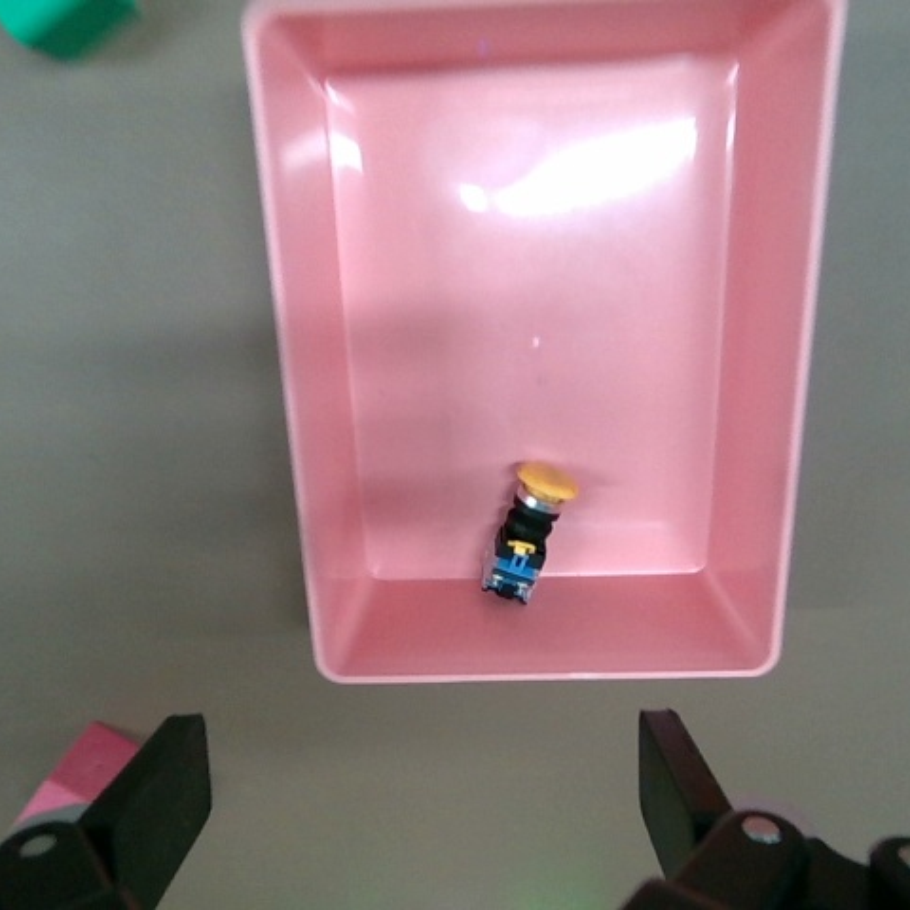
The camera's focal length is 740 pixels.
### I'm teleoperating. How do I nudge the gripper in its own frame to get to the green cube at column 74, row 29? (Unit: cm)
Left: 18.7 cm, then up: 25.1 cm, then forward: 23.4 cm.

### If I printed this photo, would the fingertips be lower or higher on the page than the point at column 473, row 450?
Lower.

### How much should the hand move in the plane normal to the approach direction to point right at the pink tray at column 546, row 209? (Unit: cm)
Right: 5.5 cm, then up: 16.9 cm.

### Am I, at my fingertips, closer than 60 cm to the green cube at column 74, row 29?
Yep.

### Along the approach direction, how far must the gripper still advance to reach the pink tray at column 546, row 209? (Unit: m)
0.264 m.

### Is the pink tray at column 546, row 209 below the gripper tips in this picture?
Nope.

